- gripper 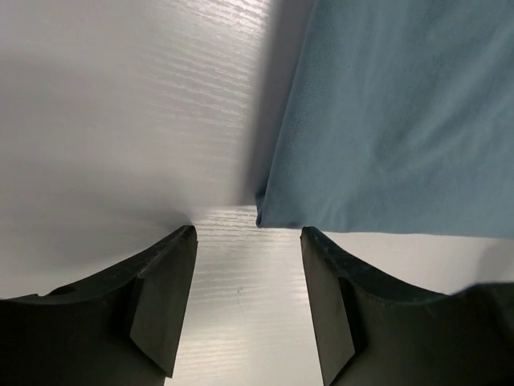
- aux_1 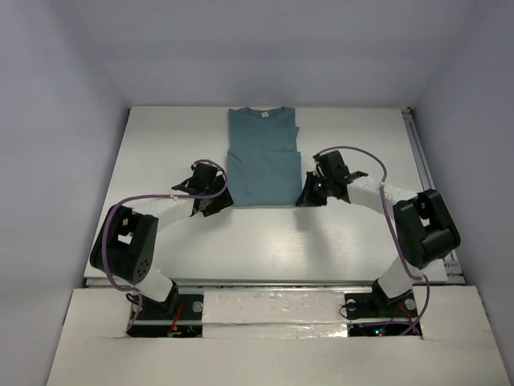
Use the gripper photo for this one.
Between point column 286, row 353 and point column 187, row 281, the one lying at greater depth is point column 286, row 353.
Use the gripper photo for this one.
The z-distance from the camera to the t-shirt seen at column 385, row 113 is 16 cm.
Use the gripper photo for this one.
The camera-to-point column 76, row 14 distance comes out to 10 cm.
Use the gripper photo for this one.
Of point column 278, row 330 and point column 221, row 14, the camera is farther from point column 278, row 330.
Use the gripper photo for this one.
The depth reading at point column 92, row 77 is 11 cm.
